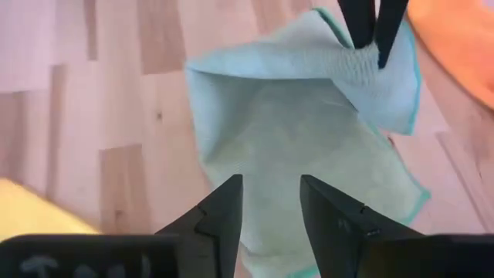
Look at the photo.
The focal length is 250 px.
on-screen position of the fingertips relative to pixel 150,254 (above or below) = above
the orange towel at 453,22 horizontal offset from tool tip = right: 219 mm
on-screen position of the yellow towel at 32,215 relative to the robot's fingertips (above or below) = below
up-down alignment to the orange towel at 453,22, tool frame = up: 82 mm
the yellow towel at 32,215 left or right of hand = left
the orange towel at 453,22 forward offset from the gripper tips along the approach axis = 211 mm
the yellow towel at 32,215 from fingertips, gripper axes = left: 182 mm, down: 69 mm and forward: 67 mm
